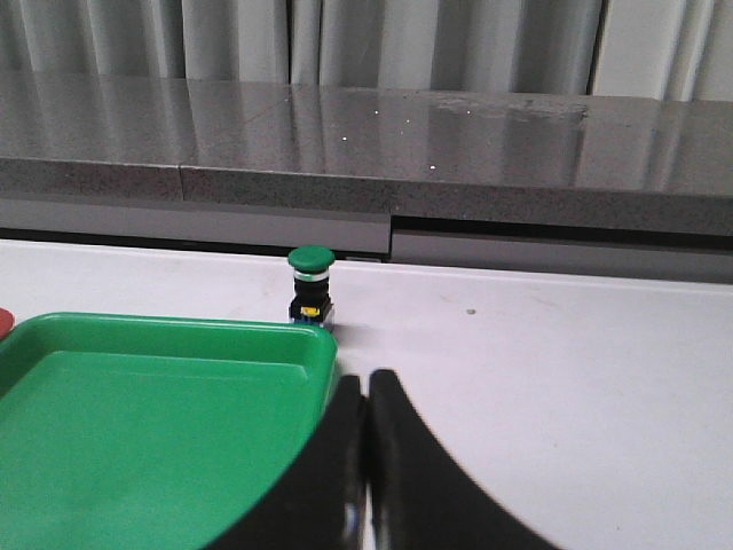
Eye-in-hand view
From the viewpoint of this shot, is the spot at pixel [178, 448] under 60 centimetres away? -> Yes.
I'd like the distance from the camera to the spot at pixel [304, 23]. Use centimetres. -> 103.9 centimetres.
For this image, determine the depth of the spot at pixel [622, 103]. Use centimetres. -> 100.5 centimetres.
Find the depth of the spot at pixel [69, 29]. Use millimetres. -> 1070 millimetres.
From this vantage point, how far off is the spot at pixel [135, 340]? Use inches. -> 17.8 inches.
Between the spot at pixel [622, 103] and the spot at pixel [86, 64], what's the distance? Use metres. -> 1.007 metres.
